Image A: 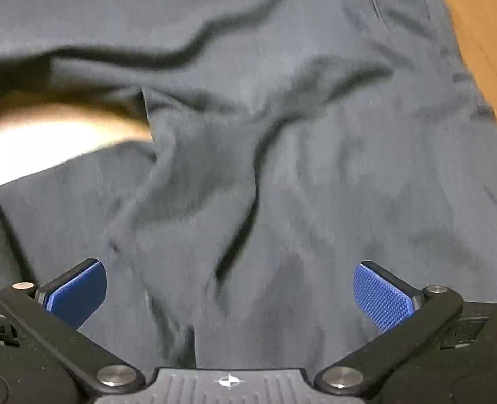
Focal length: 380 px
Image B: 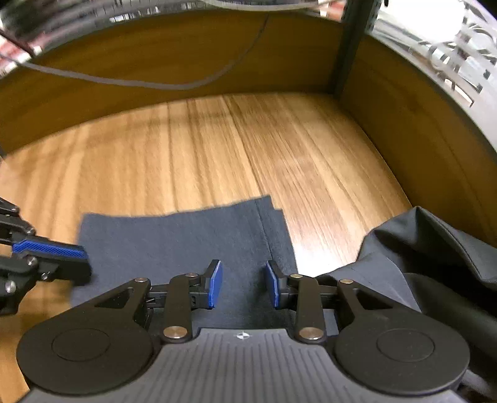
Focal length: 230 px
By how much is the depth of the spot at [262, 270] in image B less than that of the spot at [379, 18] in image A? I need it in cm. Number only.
18.0

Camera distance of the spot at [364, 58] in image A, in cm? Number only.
31.9

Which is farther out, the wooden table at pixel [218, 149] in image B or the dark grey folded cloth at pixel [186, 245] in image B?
wooden table

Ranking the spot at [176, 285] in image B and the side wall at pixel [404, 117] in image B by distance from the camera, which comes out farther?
side wall at pixel [404, 117] in image B

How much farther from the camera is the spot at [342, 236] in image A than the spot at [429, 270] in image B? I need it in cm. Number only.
8.9

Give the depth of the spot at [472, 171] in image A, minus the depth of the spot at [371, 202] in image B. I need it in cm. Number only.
7.1

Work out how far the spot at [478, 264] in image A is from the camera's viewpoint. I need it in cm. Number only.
25.8

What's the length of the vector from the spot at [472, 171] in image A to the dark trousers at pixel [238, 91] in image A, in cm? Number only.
21.3

